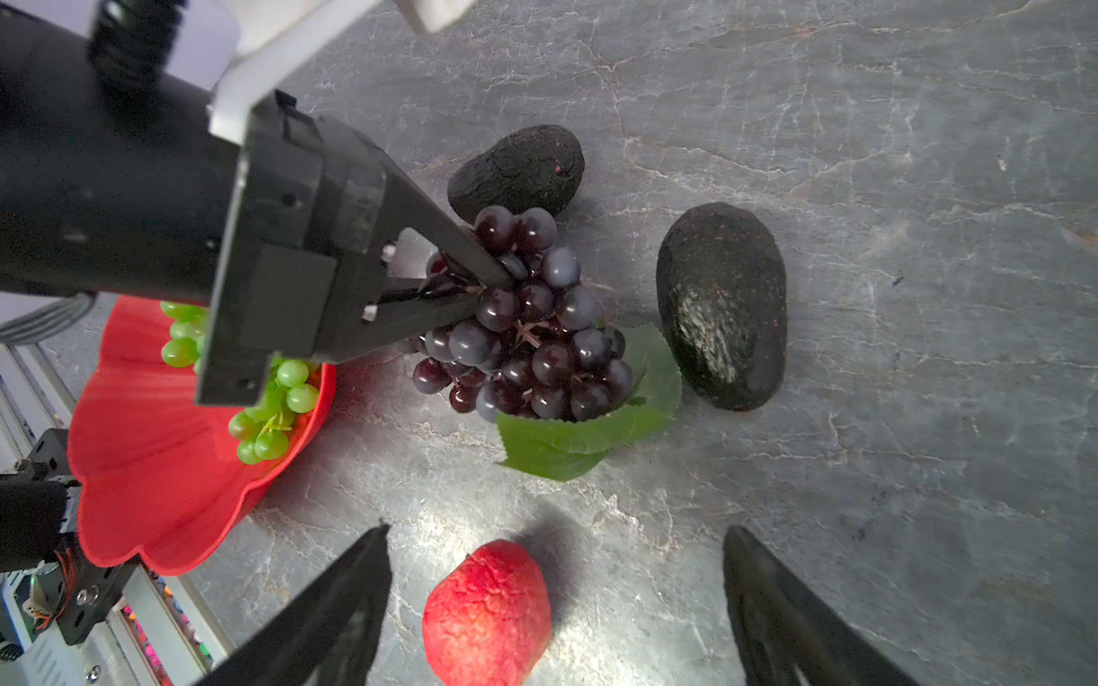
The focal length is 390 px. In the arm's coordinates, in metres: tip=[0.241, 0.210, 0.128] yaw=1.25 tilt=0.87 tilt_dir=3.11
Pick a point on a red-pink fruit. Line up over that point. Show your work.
Red-pink fruit: pixel (486, 615)
Going straight down, the gripper lands at: (622, 512)
Offset right in the image ≈ -0.050 m
Offset up in the image ≈ -0.033 m
Image right, in the arm's axes = (cos(yaw), sin(yaw)) = (cos(1.25), sin(1.25)) = (0.315, 0.949)
Image up, in the arm's axes = (-sin(yaw), cos(yaw)) = (-0.949, 0.315)
Move = offset right · image right + offset up · image up = -0.050 · (0.315, 0.949) + (-0.033) · (-0.949, 0.315) = (0.016, -0.058) m
Goal = tip + move = (0.241, 0.210) + (0.016, -0.058) = (0.257, 0.152) m
Distance to move = √(0.016² + (-0.058)²) = 0.060 m
Already lined up (within 0.02 m)? 0.060 ≥ 0.02, so no
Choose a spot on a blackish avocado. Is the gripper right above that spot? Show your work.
Blackish avocado: pixel (718, 267)
Going straight down, the gripper lands at: (622, 512)
Offset right in the image ≈ 0.056 m
Offset up in the image ≈ 0.095 m
Image right, in the arm's axes = (cos(yaw), sin(yaw)) = (cos(1.25), sin(1.25)) = (0.315, 0.949)
Image up, in the arm's axes = (-sin(yaw), cos(yaw)) = (-0.949, 0.315)
Move = offset right · image right + offset up · image up = 0.056 · (0.315, 0.949) + 0.095 · (-0.949, 0.315) = (-0.073, 0.083) m
Goal = tip + move = (0.241, 0.210) + (-0.073, 0.083) = (0.168, 0.293) m
Distance to move = √((-0.073)² + 0.083²) = 0.111 m
Lined up (within 0.02 m)? 0.111 ≥ 0.02, so no
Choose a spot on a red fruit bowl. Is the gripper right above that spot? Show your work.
Red fruit bowl: pixel (169, 487)
Going straight down, the gripper lands at: (622, 512)
Offset right in the image ≈ -0.317 m
Offset up in the image ≈ 0.011 m
Image right, in the arm's axes = (cos(yaw), sin(yaw)) = (cos(1.25), sin(1.25)) = (0.315, 0.949)
Image up, in the arm's axes = (-sin(yaw), cos(yaw)) = (-0.949, 0.315)
Move = offset right · image right + offset up · image up = -0.317 · (0.315, 0.949) + 0.011 · (-0.949, 0.315) = (-0.110, -0.297) m
Goal = tip + move = (0.241, 0.210) + (-0.110, -0.297) = (0.131, -0.087) m
Distance to move = √((-0.110)² + (-0.297)²) = 0.317 m
Lined up (within 0.02 m)? 0.317 ≥ 0.02, so no
